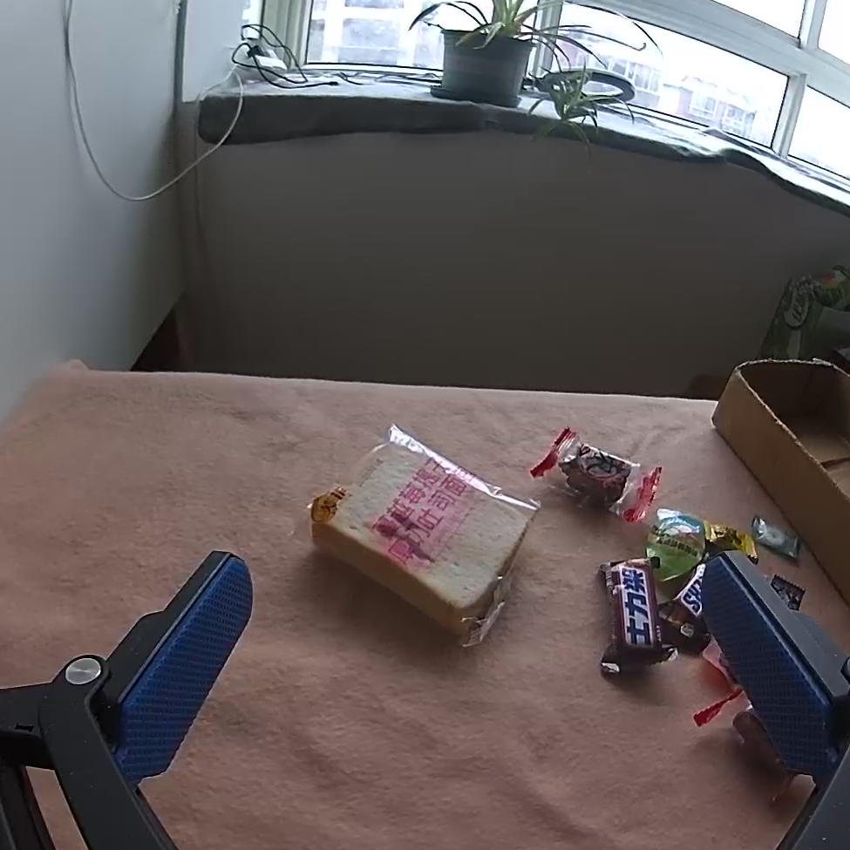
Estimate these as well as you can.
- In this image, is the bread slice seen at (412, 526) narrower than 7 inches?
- Yes.
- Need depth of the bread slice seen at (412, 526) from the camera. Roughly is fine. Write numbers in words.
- Eleven inches.
